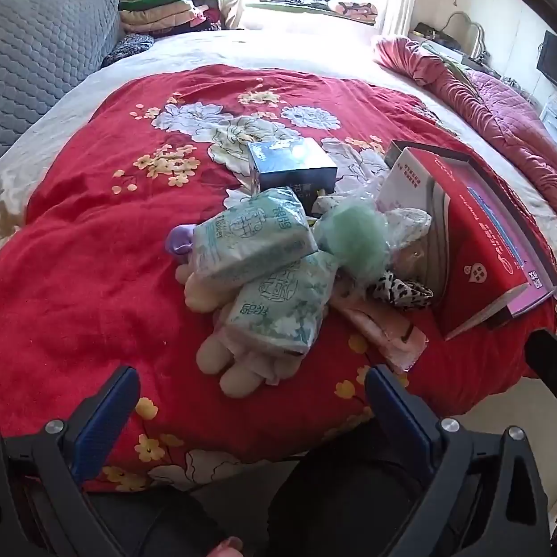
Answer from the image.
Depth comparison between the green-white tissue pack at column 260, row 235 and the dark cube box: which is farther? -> the dark cube box
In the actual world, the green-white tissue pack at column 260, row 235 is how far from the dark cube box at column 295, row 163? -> 0.114 m
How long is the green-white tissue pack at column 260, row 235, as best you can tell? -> 0.077 m
